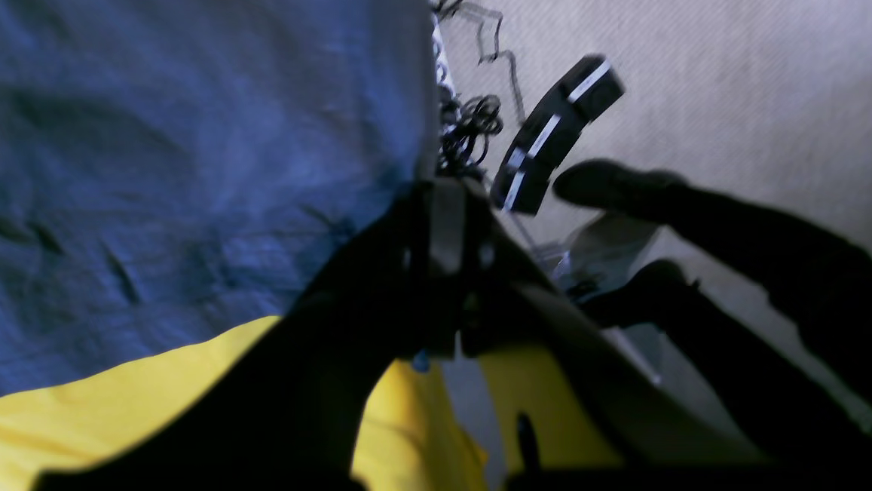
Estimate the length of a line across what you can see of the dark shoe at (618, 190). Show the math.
True size ≈ 11.0 cm
Endpoints: (614, 211), (623, 165)
Apparent size = √((623 - 614)² + (211 - 165)²) = 47 px
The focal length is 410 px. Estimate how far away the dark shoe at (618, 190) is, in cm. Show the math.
Distance = focal length · true size / apparent size = 410 · 11.0 / 47 = 96.0 cm
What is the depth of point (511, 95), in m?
0.879
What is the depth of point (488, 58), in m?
0.838
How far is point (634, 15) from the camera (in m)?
0.837
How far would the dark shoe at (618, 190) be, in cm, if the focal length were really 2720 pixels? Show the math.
Distance = focal length · true size / apparent size = 2720 · 11.0 / 47 = 636.6 cm
